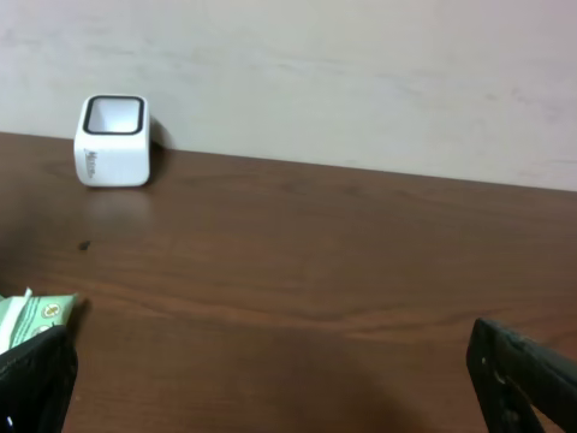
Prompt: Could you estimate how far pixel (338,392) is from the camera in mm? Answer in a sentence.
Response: From where the picture was taken, pixel (338,392) is about 277 millimeters away.

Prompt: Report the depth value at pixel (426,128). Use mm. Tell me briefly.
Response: The distance from the camera to pixel (426,128) is 589 millimeters.

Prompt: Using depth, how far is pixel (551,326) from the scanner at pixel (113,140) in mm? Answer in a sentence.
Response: The Euclidean distance from pixel (551,326) to the scanner at pixel (113,140) measures 496 millimeters.

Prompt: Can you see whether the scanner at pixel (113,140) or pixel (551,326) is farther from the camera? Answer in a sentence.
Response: When the scanner at pixel (113,140) and pixel (551,326) are compared by camera distance, the farther is the scanner at pixel (113,140).

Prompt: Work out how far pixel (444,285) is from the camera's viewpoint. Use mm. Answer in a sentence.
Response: The distance between the camera and pixel (444,285) comes out to 396 millimeters.

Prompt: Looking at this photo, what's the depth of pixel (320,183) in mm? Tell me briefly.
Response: The range from the camera to pixel (320,183) is 562 millimeters.

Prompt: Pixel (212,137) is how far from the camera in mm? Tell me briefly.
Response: The camera is separated from pixel (212,137) by 600 millimeters.

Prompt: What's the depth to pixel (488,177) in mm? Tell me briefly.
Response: Pixel (488,177) sits 630 millimeters from the camera.

